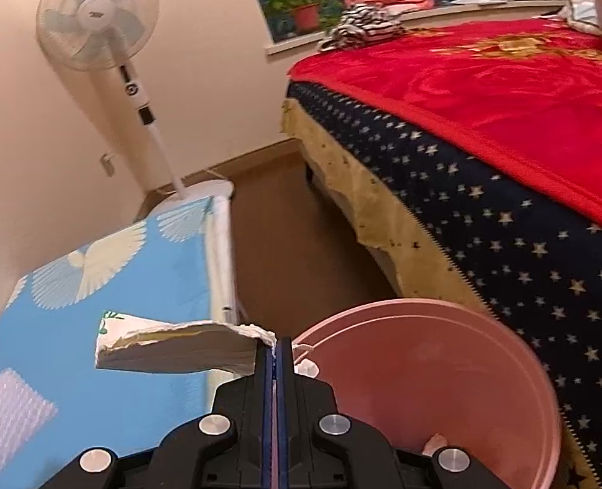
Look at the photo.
### Give the pixel coordinates of the blue mat.
(74, 323)

### Which of the pink bin at pixel (460, 348) or the surface at (118, 160) is the shorter distance from the camera?
the pink bin at pixel (460, 348)

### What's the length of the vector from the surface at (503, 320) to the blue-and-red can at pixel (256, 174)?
not in the image

### At which pixel can you see the torn white paper wrapper, and how far away, in mm?
(180, 348), 117mm

